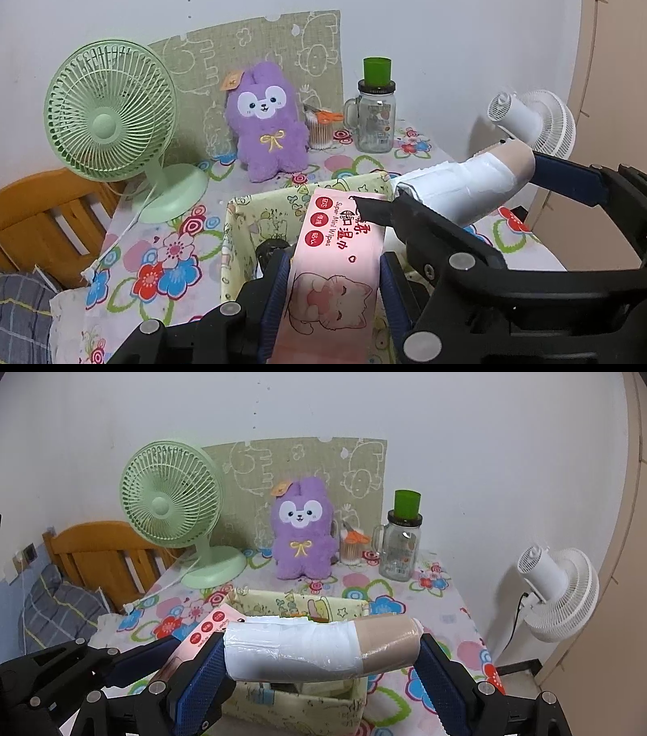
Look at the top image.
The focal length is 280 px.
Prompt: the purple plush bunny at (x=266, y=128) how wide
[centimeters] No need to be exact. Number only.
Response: 13

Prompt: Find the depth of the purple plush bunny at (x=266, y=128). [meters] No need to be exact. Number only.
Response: 0.47

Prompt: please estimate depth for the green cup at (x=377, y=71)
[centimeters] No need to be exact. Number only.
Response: 47

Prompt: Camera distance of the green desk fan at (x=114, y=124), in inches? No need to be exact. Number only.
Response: 11

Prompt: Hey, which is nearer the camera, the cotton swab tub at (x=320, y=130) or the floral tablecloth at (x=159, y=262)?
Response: floral tablecloth

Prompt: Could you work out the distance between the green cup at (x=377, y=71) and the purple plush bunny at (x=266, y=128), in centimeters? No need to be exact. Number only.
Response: 22

